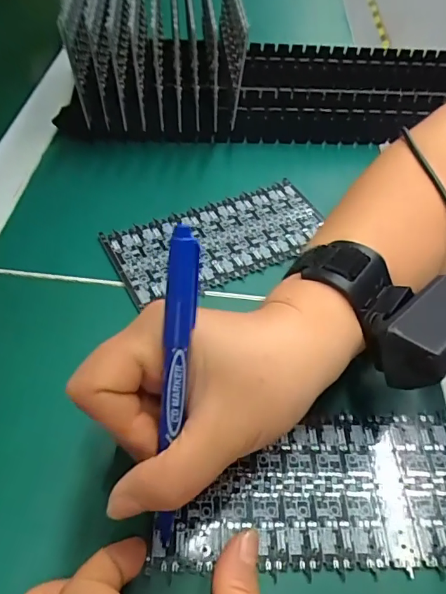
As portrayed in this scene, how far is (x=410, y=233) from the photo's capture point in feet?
0.895

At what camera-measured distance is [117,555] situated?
0.653 feet

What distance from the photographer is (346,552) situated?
0.719 ft

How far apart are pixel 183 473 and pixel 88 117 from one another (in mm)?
316

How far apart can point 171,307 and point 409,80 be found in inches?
17.51

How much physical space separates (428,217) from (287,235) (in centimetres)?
10.7

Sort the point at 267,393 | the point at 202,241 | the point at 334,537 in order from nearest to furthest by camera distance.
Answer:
the point at 267,393
the point at 334,537
the point at 202,241

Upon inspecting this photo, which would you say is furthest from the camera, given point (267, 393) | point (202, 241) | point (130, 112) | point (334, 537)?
point (130, 112)

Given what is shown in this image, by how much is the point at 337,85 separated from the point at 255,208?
21.7cm

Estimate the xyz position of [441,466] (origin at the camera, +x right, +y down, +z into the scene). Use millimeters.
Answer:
(116, 90, 248)

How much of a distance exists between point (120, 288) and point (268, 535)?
6.78 inches

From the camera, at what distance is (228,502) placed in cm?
22.9

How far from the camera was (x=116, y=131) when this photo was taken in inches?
16.19

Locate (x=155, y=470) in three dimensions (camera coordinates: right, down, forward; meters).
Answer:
(-0.027, 0.068, 0.184)

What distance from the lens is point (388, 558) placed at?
21.9cm

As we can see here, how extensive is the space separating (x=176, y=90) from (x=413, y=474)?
1.062 feet

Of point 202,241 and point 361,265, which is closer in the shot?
point 361,265

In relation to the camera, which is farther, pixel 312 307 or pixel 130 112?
pixel 130 112

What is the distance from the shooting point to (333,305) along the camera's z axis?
0.755ft

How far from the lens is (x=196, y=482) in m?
0.182

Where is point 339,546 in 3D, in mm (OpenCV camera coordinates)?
(55, 118, 221)

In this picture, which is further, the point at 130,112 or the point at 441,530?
the point at 130,112

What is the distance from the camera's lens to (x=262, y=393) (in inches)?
7.65
